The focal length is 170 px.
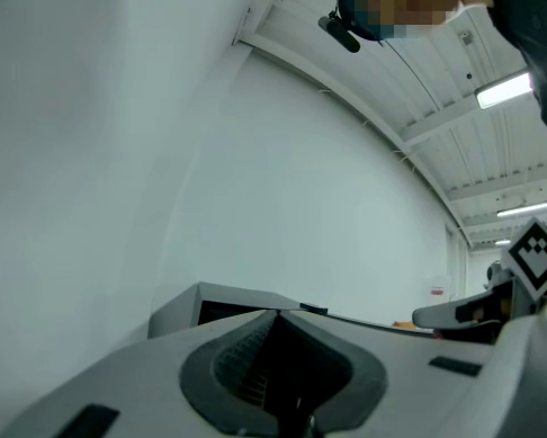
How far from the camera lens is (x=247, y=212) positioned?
2.714 feet

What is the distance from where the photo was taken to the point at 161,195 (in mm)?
622

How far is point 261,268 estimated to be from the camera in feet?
2.66

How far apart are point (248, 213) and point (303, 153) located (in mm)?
578

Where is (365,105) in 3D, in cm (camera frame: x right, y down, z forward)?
(90.8, -113.7, 139.5)

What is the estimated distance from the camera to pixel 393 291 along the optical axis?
133.5 cm

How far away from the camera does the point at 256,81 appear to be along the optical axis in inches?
40.66

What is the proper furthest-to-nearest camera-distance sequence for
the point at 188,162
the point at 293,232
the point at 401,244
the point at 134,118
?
the point at 401,244, the point at 293,232, the point at 188,162, the point at 134,118

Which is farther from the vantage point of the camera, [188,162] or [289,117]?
[289,117]

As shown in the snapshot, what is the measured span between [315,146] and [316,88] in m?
0.73

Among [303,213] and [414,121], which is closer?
[303,213]

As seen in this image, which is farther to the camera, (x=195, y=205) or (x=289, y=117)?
(x=289, y=117)

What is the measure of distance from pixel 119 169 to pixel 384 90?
2.19 metres

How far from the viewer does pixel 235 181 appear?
2.721 feet

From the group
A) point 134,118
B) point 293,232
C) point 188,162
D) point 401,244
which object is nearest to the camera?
point 134,118

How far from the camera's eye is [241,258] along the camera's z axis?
771 mm

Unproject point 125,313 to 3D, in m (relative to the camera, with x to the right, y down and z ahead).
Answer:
(-0.549, 0.347, 0.457)

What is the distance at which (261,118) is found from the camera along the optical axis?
3.230ft

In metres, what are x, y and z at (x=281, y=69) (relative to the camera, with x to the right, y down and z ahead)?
(0.073, -1.291, 1.193)

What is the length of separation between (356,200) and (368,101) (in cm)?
120.1

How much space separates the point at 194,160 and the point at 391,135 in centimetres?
209.9

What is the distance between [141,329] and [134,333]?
0.03 meters

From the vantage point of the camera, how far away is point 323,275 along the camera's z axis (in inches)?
38.55
